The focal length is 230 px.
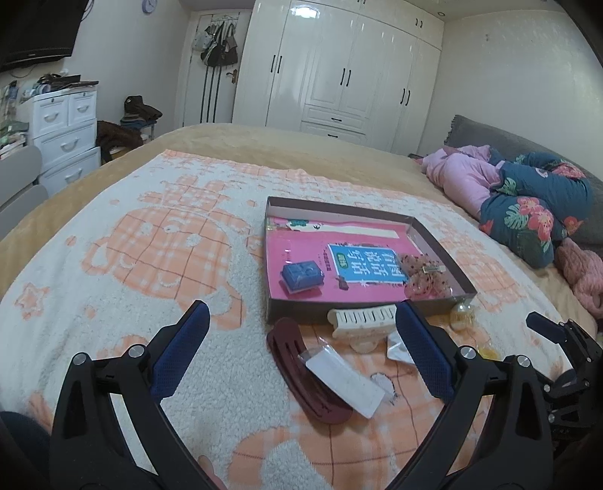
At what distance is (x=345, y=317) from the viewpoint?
0.206 meters

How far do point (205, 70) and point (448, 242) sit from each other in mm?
3367

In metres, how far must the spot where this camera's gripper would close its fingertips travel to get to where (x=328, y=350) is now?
0.080

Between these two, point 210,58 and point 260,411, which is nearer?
point 260,411

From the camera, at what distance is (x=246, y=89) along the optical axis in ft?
7.065

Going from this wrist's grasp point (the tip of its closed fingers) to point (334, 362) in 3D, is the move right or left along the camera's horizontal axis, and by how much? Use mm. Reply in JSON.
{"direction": "right", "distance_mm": 28}

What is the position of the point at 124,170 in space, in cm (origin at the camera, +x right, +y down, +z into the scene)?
(-46.6, -18.4, 46.3)

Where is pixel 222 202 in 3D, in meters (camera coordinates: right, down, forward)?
(-0.146, -0.070, 0.410)

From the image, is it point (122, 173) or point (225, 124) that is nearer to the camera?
point (122, 173)

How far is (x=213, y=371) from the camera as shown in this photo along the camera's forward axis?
161 millimetres

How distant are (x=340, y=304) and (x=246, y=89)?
8.813 feet

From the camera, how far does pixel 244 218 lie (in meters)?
0.381

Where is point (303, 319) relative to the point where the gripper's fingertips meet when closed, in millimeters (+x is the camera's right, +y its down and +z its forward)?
(3, 44, 92)

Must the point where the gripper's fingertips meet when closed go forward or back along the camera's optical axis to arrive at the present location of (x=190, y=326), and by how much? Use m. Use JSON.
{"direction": "back", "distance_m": 0.046}

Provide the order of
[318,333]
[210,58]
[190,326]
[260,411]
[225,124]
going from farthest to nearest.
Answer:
[210,58]
[225,124]
[318,333]
[260,411]
[190,326]

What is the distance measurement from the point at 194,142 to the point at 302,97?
6.389ft

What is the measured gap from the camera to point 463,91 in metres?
1.694

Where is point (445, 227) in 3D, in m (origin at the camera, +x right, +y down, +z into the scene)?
(0.382, -0.034, 0.529)

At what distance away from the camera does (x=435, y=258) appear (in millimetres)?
372

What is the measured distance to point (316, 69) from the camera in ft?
6.848

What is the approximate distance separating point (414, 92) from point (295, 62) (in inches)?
59.24

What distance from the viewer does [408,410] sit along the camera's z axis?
151 millimetres

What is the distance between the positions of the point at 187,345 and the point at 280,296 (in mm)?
178

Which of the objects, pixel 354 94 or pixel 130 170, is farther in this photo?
pixel 354 94

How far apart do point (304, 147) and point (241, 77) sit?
1.817 metres

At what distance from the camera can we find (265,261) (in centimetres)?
26.2

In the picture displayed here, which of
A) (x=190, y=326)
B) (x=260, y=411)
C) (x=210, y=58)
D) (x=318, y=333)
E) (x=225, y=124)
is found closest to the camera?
(x=190, y=326)
